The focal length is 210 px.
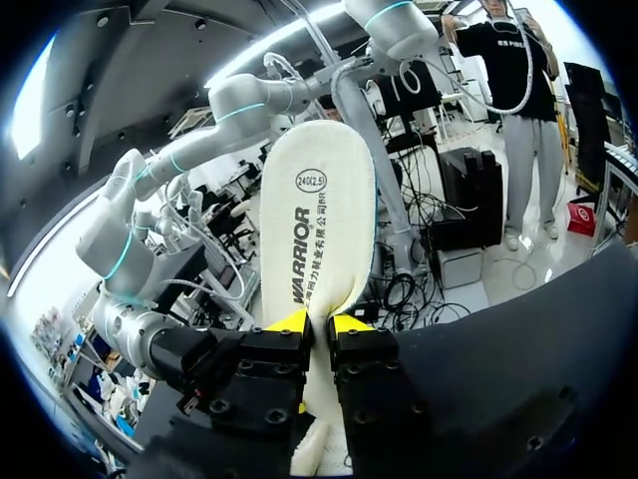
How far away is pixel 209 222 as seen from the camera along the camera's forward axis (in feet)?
6.244

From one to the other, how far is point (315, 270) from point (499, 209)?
1361mm

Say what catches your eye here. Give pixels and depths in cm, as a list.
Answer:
- insole (317,210): 10.8 cm

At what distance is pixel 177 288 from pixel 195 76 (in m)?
4.125

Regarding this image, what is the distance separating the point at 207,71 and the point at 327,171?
4731mm

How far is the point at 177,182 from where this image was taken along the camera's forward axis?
1.068 metres

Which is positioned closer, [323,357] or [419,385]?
[323,357]

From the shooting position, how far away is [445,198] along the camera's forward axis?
50.16 inches

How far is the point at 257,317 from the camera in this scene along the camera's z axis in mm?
1585

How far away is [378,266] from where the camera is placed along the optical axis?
108.9cm

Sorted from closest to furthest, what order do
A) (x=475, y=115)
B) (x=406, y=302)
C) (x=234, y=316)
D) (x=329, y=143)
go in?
(x=329, y=143)
(x=406, y=302)
(x=234, y=316)
(x=475, y=115)

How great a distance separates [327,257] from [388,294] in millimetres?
1093

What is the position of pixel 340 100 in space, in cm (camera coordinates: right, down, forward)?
(7.4, -50.7, 67.9)

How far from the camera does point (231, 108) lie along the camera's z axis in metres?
0.373

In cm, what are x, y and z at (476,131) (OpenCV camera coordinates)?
(317.0, -211.3, 305.4)

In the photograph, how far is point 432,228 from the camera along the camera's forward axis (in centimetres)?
97.3

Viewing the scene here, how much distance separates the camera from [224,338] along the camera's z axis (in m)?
0.205

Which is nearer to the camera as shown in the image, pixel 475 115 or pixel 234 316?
pixel 234 316
